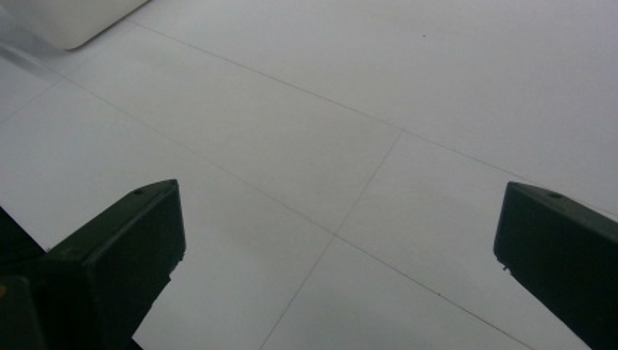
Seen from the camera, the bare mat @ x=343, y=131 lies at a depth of 23.3 cm.
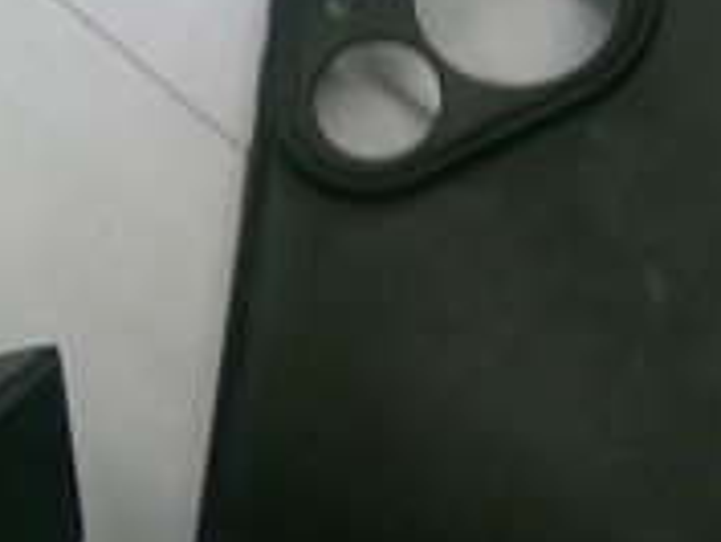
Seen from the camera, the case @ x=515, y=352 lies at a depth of 11.9 cm.
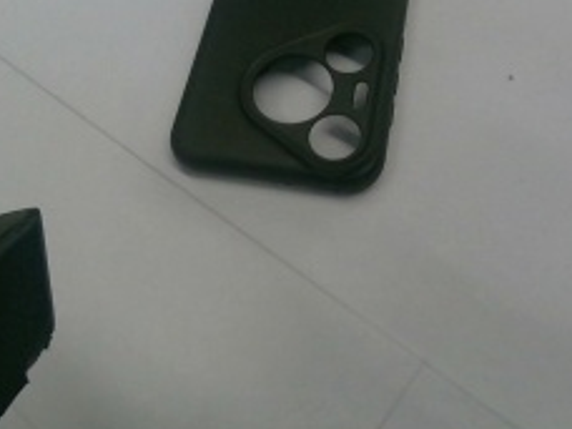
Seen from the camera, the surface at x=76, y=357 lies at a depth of 18.3 cm.
